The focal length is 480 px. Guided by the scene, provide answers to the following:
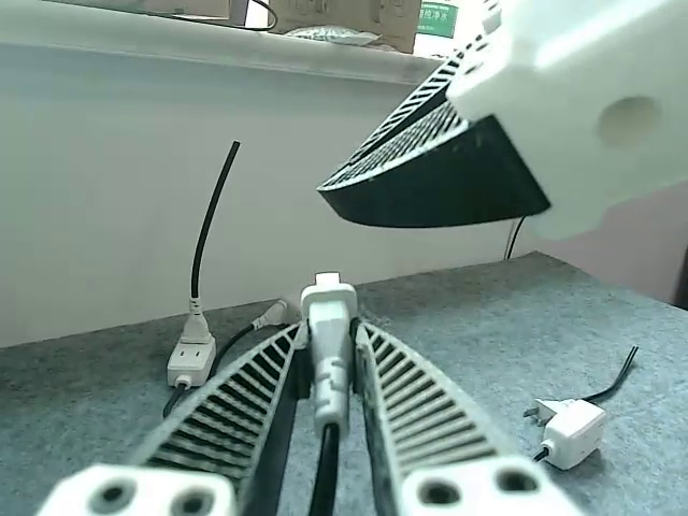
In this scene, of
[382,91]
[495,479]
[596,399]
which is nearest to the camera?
[495,479]

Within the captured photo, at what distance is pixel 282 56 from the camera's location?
1.413 ft

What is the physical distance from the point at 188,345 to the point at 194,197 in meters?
0.143

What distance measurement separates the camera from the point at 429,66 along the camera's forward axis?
51.2 centimetres

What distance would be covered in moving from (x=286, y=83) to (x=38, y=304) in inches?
11.62

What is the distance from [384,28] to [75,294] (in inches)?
16.01

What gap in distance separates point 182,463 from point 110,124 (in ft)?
1.261

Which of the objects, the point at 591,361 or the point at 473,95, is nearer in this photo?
the point at 473,95

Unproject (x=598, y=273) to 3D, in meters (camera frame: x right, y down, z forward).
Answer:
(0.457, 0.028, 0.877)

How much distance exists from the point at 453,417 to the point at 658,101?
66 millimetres

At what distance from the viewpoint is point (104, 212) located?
0.418m

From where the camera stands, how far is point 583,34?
0.080 meters

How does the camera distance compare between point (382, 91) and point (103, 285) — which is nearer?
point (103, 285)

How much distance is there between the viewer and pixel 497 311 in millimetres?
547

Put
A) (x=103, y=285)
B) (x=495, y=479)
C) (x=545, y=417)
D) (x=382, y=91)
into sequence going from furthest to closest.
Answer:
1. (x=382, y=91)
2. (x=103, y=285)
3. (x=545, y=417)
4. (x=495, y=479)

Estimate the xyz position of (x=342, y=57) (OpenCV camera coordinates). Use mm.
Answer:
(-2, -188, 456)

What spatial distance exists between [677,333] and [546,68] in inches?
22.05

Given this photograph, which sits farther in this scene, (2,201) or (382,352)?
(2,201)

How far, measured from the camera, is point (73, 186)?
0.399m

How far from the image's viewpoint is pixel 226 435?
91 millimetres

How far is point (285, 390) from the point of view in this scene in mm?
111

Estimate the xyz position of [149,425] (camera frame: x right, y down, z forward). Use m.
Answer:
(-0.131, 0.113, 0.329)

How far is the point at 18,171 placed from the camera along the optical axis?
37.6cm
